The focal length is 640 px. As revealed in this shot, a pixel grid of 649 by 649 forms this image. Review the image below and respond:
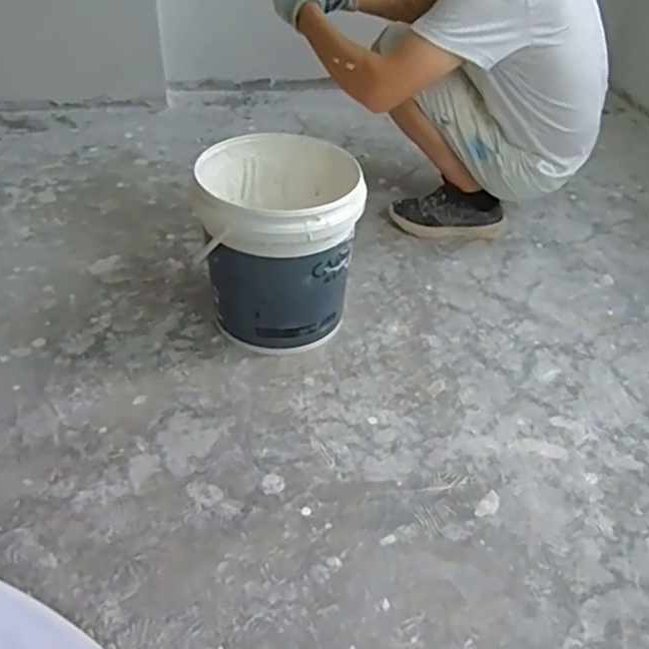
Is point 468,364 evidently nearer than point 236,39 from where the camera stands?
Yes

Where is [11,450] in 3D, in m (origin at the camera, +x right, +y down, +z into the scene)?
(-0.493, 0.198, 1.066)

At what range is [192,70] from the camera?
2.208 m

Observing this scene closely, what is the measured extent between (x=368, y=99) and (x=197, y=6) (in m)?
1.158

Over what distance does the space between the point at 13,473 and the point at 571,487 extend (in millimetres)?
890

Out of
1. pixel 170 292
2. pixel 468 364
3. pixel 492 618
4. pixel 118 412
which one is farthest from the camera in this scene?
pixel 170 292

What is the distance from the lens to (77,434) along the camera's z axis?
1099 millimetres

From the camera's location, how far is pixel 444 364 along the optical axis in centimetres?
126.1

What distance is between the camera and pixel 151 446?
1085mm

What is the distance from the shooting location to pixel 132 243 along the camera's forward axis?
152.0 cm

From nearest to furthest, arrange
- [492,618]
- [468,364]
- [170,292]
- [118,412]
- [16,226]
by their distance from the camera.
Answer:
[492,618] < [118,412] < [468,364] < [170,292] < [16,226]

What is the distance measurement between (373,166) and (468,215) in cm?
43.4

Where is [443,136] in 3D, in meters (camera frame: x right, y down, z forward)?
(0.268, -0.421, 1.417)

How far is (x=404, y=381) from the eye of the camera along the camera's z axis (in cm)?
122.4

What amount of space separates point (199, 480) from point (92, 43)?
5.370ft

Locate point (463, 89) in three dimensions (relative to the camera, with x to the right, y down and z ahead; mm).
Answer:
(302, -508, 1363)

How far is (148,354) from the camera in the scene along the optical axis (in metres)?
1.254

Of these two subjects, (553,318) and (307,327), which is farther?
(553,318)

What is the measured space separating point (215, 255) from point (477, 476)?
0.581 metres

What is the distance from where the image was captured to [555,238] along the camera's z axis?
5.380 ft

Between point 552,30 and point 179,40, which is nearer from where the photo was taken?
point 552,30

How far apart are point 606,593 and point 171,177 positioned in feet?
4.641

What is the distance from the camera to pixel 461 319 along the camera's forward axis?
137.0 centimetres
